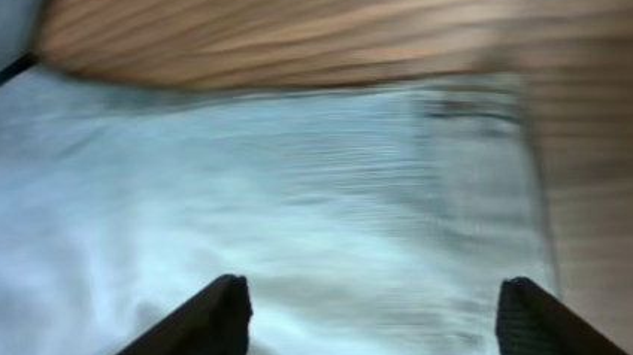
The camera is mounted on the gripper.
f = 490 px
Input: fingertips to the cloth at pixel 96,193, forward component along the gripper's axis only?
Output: Close to 17.2 centimetres.
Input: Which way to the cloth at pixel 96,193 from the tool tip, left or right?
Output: Left, I think.
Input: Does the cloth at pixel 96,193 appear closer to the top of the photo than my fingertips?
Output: Yes.
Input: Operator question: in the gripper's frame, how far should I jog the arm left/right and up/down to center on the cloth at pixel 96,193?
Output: Go 16.6 centimetres left and 8.6 centimetres down.
